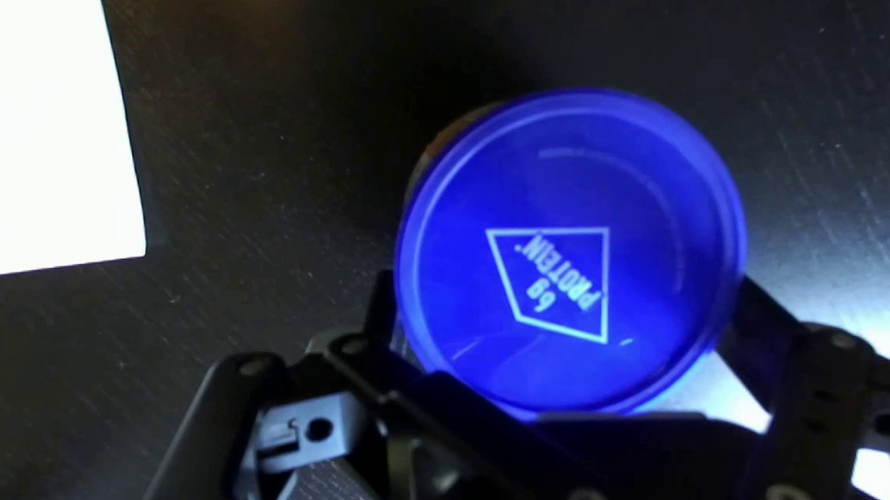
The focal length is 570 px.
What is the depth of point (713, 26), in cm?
19.9
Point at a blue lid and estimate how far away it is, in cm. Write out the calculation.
Position in the image: (574, 236)
Opposite edges: (396, 261), (745, 244)
Size in the image = sqrt((745 - 396)^2 + (261 - 244)^2) = 349 px
True size: about 8.6 cm
Distance from the camera = focal length * true size / size in the image = 570 * 8.6 / 349 = 14.0 cm
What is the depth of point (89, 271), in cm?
19.4
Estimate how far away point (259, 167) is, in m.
0.193
